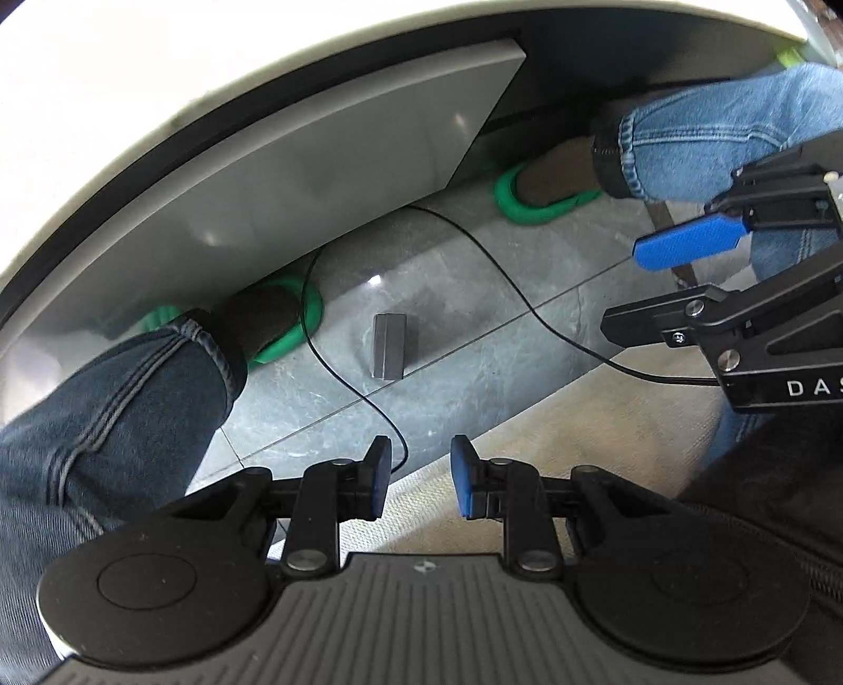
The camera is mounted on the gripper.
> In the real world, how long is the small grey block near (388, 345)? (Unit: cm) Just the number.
8.6
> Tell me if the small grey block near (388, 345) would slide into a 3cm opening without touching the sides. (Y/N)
N
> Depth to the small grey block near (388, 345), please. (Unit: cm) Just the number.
49.0
